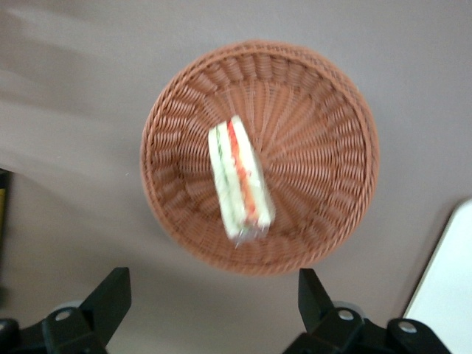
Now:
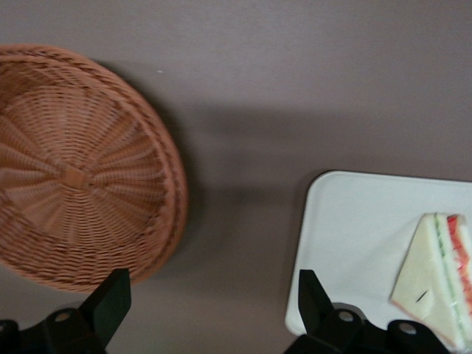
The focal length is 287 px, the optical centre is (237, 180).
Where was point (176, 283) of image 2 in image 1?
hidden
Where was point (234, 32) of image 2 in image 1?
[430, 70]
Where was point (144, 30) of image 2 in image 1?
[356, 53]
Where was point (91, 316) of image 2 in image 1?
on the gripper
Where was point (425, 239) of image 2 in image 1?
out of view
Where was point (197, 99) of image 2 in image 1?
[381, 117]
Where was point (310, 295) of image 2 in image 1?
on the gripper
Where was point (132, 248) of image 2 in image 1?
[282, 238]
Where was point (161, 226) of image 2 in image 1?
[323, 221]
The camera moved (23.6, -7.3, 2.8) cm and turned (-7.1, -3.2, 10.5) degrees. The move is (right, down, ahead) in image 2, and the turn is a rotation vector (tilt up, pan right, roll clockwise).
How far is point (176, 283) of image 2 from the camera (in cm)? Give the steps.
Same point in image 1: hidden, so can't triangulate
Estimated depth ≈ 42.3 cm
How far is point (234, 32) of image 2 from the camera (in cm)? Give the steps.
Same point in image 1: (430, 70)
Lens distortion: small
With the camera's turn undone = (430, 70) rotated by (7.1, 3.2, -10.5) degrees = (439, -18)
Parallax in x = 439 − 234 = 205 px
Pixels from centre = 439 − 237 = 202 px
Depth = (focal length × move right − pixels from centre × move ahead) / parallax = (287 × 23.6 − 202 × 2.8) / 205 = (6773.2 − 565.6) / 205 = 6207.6 / 205 = 30.3 cm
